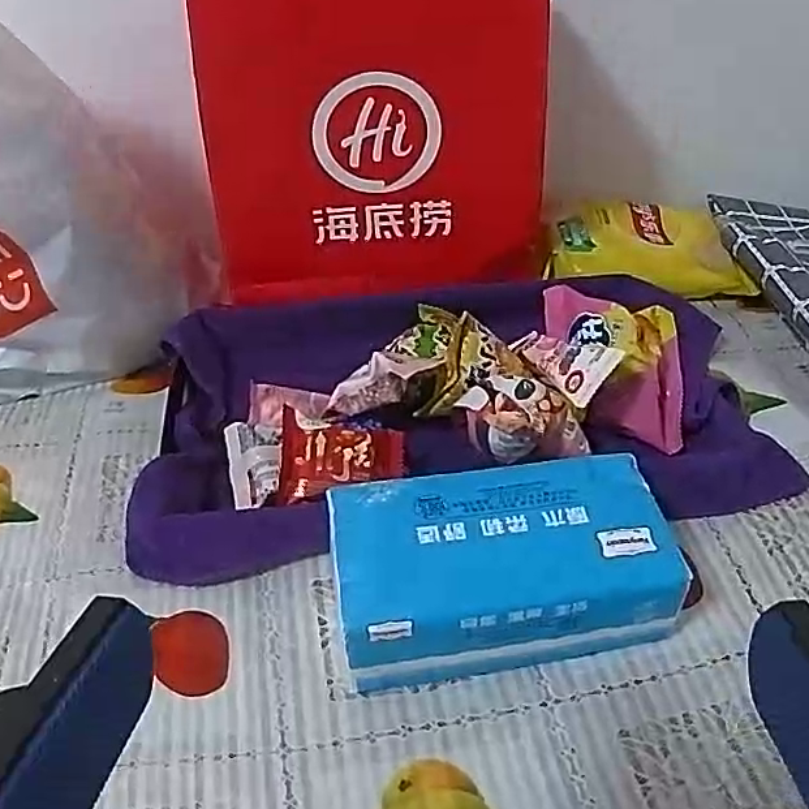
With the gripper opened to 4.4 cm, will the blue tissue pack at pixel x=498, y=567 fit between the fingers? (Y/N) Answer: N.
